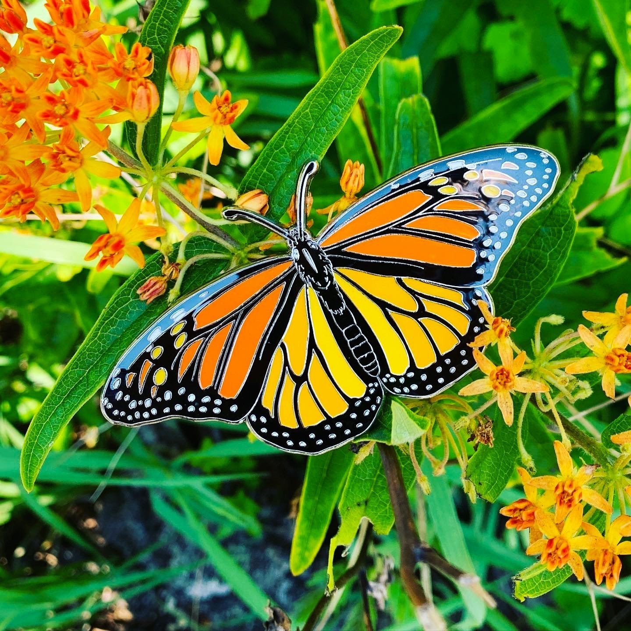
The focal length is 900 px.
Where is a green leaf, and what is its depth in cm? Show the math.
Position in the image: (104, 354)
Edges: (21, 471), (199, 239)
Size in pixels = sqrt((199 - 21)^2 + (471 - 239)^2) = 292 px
Real size: about 3.7 cm
Distance from the camera = focal length * real size / size in pixels = 900 * 3.7 / 292 = 11.4 cm
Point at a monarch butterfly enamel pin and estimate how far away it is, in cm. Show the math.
Position in the image: (341, 306)
Edges: (120, 423), (558, 171)
Size in pixels = sqrt((558 - 120)^2 + (423 - 171)^2) = 505 px
Real size: about 6.6 cm
Distance from the camera = focal length * real size / size in pixels = 900 * 6.6 / 505 = 11.8 cm
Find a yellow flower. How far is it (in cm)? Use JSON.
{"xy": [503, 381], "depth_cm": 10.7}
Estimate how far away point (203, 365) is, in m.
0.12
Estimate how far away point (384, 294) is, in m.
0.12
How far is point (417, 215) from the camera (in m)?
0.12
